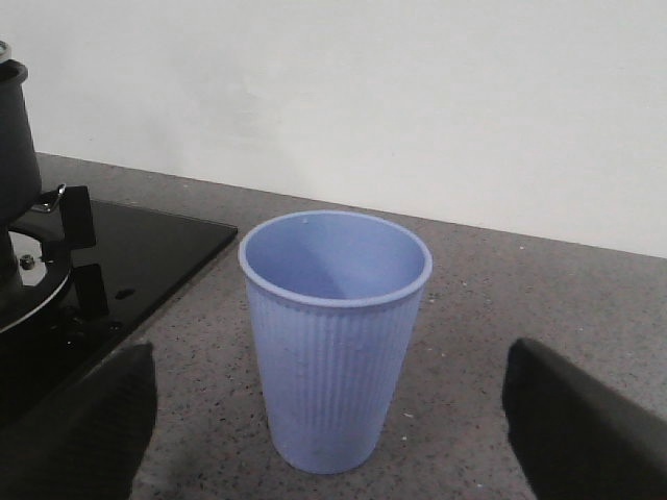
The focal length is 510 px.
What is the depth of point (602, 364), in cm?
32.9
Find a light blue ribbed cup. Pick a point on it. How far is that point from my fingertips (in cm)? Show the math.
Where the fingertips would meet: at (340, 377), depth ≈ 11.7 cm
Light blue ribbed cup: at (337, 278), depth ≈ 26.1 cm
Ahead = object depth − fingertip depth = 26.1 − 11.7 = 14.4 cm
Right of the fingertips ≈ -0.1 cm
Down from the fingertips ≈ -1.2 cm
Distance = √(ahead² + right² + down²) = √(14.4² + (-0.1)² + (-1.2)²) = 14.5 cm
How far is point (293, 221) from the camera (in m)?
0.25
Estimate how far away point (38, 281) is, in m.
0.35
